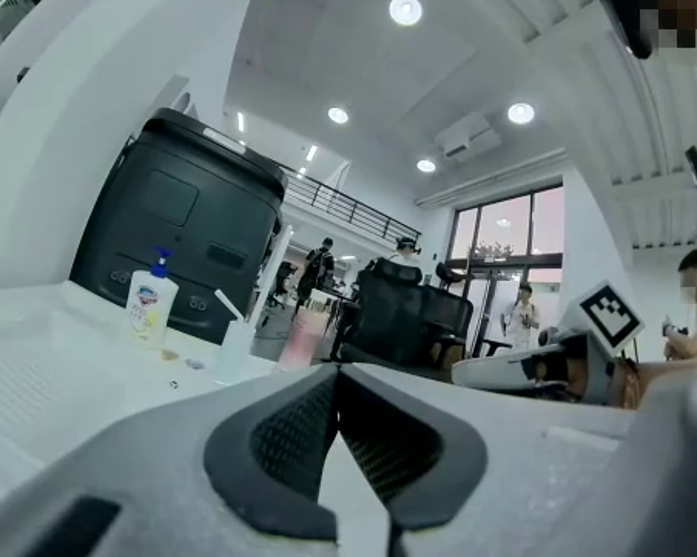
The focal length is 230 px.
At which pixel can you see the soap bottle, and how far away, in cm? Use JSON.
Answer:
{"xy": [150, 300], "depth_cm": 35.8}

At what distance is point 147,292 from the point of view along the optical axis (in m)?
0.354

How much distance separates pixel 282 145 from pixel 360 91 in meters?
2.490

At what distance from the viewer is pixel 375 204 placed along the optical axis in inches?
266.40

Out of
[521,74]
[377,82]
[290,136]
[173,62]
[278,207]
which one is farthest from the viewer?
[290,136]

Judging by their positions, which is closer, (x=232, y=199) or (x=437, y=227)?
(x=232, y=199)

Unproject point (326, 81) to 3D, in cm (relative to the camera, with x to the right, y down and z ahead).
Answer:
(-48.4, -464.1, 432.7)

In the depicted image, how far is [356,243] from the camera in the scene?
20.966 feet

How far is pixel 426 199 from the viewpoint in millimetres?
6857

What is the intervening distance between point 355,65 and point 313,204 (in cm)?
357.0

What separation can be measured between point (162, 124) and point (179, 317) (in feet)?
1.832

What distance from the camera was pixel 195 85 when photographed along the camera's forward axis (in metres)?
1.418

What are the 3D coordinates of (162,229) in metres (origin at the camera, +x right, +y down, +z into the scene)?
(-0.513, -0.124, 0.524)

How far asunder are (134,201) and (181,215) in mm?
141

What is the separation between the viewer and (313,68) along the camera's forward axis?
4043 mm

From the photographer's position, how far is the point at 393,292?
1610mm

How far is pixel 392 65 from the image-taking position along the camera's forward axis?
3665 millimetres

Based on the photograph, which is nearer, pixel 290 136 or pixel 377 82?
pixel 377 82
